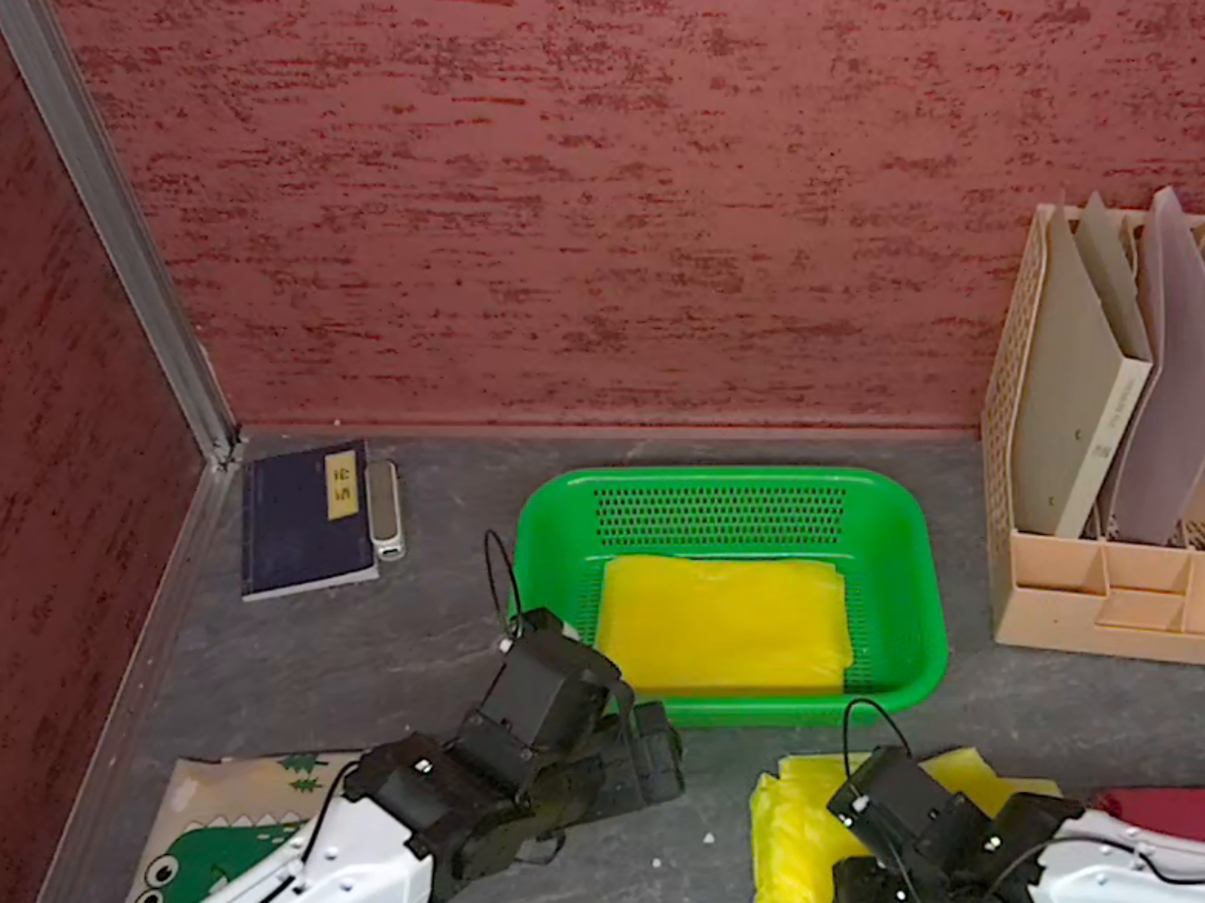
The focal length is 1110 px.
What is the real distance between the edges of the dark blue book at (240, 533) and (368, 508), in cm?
13.1
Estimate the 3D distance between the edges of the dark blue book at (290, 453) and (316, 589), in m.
0.189
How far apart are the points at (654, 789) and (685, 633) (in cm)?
31.5
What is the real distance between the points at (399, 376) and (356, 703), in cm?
38.3
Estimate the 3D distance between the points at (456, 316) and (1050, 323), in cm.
58.7
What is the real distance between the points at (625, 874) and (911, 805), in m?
0.312
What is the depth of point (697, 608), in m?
1.072
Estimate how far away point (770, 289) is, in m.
1.121
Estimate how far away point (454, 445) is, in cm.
122.5
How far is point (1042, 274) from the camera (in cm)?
100.7
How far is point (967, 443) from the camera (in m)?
1.233
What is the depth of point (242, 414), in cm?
125.2
